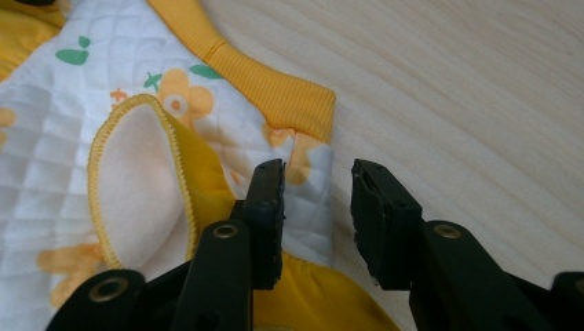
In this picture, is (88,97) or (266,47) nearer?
(88,97)

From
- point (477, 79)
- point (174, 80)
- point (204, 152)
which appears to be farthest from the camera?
point (477, 79)

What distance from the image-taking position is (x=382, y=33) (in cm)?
14.3

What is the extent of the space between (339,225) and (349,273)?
18 millimetres

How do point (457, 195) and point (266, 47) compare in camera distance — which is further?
point (266, 47)

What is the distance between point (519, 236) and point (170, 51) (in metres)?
0.153

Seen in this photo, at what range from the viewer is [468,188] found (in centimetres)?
12.1

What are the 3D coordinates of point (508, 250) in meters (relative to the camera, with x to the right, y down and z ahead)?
(0.084, 0.033, 0.115)

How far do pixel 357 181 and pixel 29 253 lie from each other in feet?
0.325

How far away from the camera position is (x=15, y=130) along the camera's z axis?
0.331 ft

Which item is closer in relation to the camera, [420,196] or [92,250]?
[92,250]

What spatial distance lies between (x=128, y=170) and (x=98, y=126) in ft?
0.124

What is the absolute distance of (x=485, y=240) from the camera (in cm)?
11.6

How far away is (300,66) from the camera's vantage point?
13.8 centimetres

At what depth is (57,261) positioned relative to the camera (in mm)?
89

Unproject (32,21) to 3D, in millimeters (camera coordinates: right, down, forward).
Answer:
(-106, -59, 122)

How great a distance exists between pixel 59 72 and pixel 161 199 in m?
0.073

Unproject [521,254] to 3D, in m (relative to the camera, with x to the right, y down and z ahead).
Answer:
(0.088, 0.034, 0.114)

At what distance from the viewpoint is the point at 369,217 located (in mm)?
81

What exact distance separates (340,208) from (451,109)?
67 millimetres

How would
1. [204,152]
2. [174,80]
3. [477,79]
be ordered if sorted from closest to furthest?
[204,152] < [174,80] < [477,79]

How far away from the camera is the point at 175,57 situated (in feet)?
0.369

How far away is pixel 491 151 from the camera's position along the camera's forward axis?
0.412 feet
